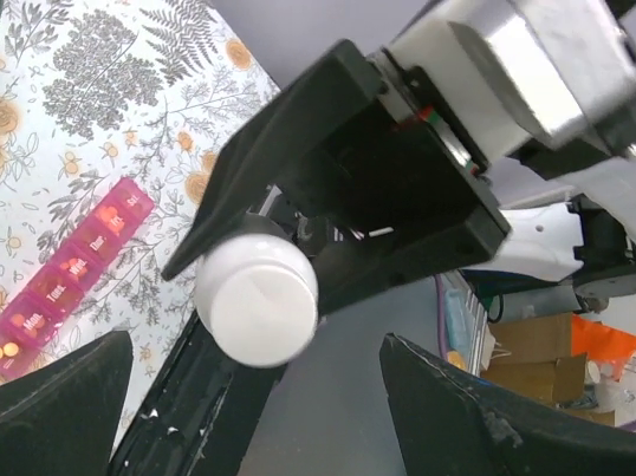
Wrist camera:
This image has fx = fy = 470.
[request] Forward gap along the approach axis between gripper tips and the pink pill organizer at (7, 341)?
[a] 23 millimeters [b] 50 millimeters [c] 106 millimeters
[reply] c
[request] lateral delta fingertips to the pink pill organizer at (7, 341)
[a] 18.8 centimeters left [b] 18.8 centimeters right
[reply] a
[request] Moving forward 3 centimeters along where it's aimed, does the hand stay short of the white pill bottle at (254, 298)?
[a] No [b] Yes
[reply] a
